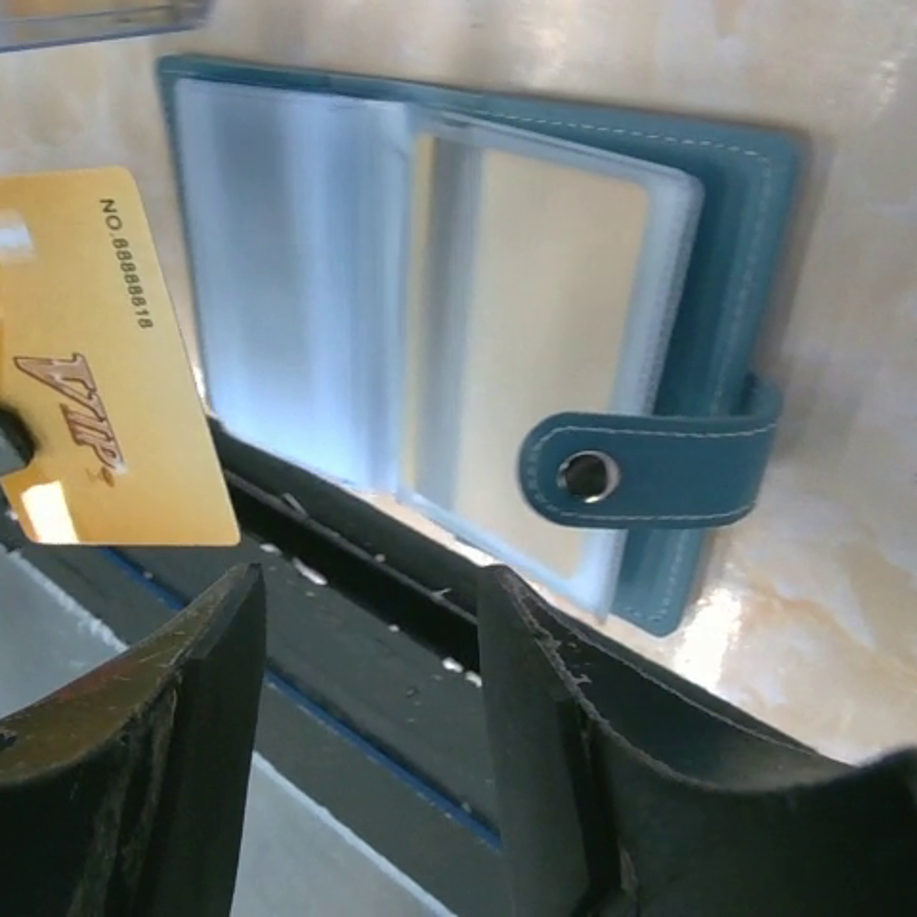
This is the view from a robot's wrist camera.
Depth comparison of the gold credit card at [20, 253] and the card holder at [413, 211]: the farther is the card holder.
Going straight from the gold credit card at [20, 253] to the card holder at [413, 211] covers 0.079 metres.
The breadth of the card holder at [413, 211] is about 0.098 metres.
